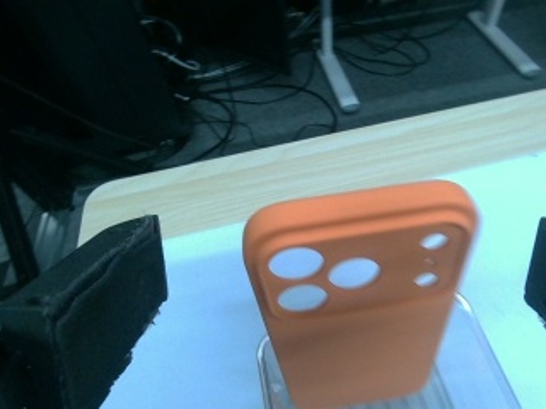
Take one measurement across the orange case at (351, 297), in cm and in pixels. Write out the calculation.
True span ≈ 7.0 cm
Edges: (262, 311), (458, 282)
Span in pixels = √((458 - 262)² + (311 - 282)²) = 198 px
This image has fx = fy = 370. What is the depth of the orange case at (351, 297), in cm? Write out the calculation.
Distance from the camera = focal length × true span / span in pixels = 370 × 7.0 / 198 = 13.1 cm
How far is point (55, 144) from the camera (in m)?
1.055
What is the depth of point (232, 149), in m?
1.332
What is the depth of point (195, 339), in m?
0.252
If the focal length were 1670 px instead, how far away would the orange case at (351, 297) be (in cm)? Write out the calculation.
Distance from the camera = focal length × true span / span in pixels = 1670 × 7.0 / 198 = 59.0 cm
